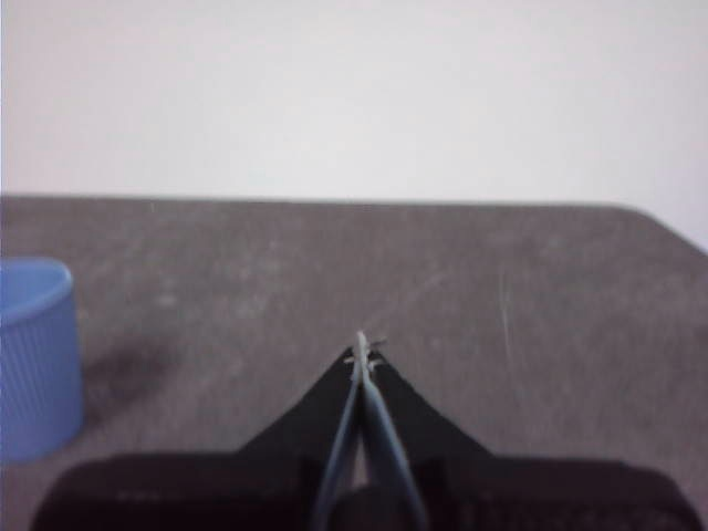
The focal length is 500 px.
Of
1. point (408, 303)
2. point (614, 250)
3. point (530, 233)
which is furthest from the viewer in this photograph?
point (530, 233)

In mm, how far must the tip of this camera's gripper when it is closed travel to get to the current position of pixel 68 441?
273

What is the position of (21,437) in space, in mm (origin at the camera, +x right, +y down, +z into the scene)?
(-197, 100, 287)

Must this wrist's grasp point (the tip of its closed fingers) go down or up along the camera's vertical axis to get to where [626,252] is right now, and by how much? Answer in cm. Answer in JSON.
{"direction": "up", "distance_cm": 3.9}

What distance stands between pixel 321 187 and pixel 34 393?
1.752 feet

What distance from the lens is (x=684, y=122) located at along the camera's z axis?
70.6 centimetres

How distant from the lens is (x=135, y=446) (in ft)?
1.035

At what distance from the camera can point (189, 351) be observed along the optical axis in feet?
1.348

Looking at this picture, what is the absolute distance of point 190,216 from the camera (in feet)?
2.299

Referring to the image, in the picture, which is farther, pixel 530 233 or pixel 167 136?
pixel 167 136

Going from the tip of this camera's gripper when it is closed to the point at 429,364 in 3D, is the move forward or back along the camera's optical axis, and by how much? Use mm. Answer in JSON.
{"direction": "forward", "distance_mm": 263}

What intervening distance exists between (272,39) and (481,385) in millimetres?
537

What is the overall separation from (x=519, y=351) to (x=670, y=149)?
49.9 centimetres

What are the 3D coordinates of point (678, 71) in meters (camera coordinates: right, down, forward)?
(0.428, -0.261, 0.678)

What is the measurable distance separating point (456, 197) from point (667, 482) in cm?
72.7

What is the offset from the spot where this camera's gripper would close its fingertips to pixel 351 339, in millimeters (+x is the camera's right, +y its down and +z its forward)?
(-10, 39, 296)

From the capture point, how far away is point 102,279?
52.1cm

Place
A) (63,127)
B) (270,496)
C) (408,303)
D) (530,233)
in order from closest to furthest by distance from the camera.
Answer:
(270,496) → (408,303) → (530,233) → (63,127)

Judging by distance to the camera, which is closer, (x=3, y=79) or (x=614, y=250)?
(x=614, y=250)

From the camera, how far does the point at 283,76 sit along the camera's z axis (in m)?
0.694

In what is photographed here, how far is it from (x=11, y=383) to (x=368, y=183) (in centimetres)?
56.1

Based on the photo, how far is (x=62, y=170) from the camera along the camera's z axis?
29.79 inches

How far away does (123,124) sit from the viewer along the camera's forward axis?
0.725 meters

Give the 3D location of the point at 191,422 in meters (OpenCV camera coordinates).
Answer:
(-0.115, 0.106, 0.336)

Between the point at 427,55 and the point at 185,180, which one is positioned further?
the point at 185,180

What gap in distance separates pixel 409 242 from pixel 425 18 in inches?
11.79

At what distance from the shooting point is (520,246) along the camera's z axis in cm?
62.1
